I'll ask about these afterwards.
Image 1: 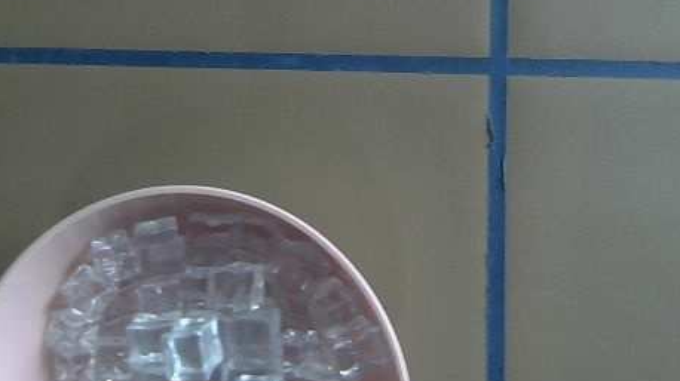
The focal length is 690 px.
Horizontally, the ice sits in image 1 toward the left.
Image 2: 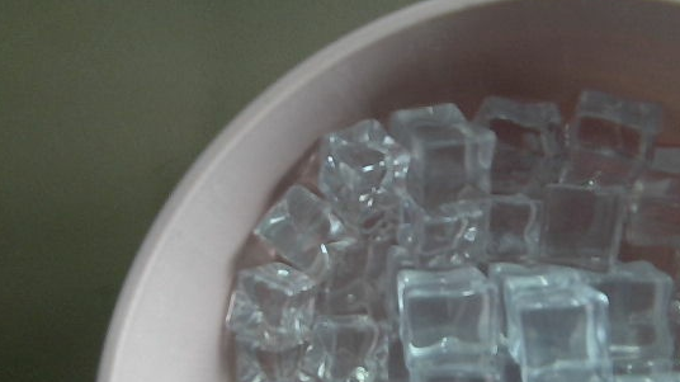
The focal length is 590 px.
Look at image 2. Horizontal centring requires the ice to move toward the left.
